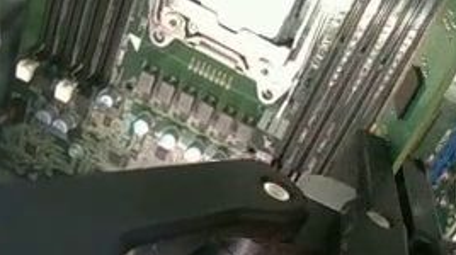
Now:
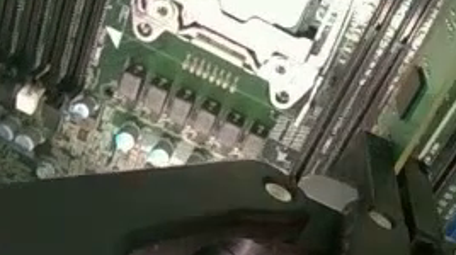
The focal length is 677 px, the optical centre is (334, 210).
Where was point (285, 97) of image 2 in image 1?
[269, 94]
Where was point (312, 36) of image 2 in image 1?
[289, 45]
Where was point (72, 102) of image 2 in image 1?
[99, 94]
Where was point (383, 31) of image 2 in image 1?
[346, 42]
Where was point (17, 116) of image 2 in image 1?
[55, 104]
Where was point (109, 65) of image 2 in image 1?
[130, 65]
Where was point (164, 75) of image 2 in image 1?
[173, 74]
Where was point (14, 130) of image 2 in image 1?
[52, 116]
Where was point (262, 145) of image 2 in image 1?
[252, 133]
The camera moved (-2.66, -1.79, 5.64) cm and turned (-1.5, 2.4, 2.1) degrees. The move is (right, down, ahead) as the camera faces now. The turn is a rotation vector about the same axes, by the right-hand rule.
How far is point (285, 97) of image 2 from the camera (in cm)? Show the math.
In image 1: (269, 94)
Lens distortion: small
With the camera's turn undone = (269, 94) rotated by (1.5, -2.4, -2.1) degrees = (235, 78)
Parallax in x = 235 - 285 = -50 px
Pixels from centre = 235 - 334 = -99 px
Depth = (focal length * move right - pixels from centre * move ahead) / parallax = (677 * (-2.66) - (-99) * 5.64) / (-50) = (-1800.82 - (-558.36)) / (-50) = -1242.46 / (-50) = 24.8 cm
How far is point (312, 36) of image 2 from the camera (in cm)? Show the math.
In image 1: (289, 45)
Lens distortion: small
With the camera's turn undone = (289, 45) rotated by (1.5, -2.4, -2.1) degrees = (254, 28)
Parallax in x = 254 - 312 = -58 px
Pixels from centre = 254 - 334 = -80 px
Depth = (focal length * move right - pixels from centre * move ahead) / parallax = (677 * (-2.66) - (-80) * 5.64) / (-58) = (-1800.82 - (-451.2)) / (-58) = -1349.62 / (-58) = 23.3 cm
